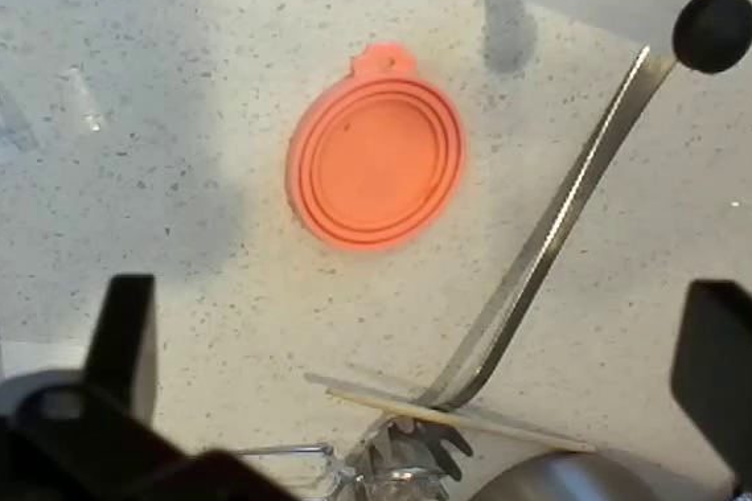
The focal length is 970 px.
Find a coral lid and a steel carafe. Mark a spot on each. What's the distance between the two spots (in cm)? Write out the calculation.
Coral lid: pixel (377, 156), depth ~ 47.7 cm
Steel carafe: pixel (563, 492), depth ~ 58.9 cm
Difference in the image plane ~ 23.6 cm
Depth difference = 58.9 - 47.7 = 11.2 cm
Distance = sqrt(difference in the image plane**2 + depth difference**2) = sqrt(23.6**2 + 11.2**2) = 26.1 cm
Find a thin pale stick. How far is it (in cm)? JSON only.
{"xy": [463, 421], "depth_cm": 54.5}
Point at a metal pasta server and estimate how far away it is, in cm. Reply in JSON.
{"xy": [563, 221], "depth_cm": 53.1}
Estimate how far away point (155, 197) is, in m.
0.453
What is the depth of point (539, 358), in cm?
56.9
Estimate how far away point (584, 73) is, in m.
0.493
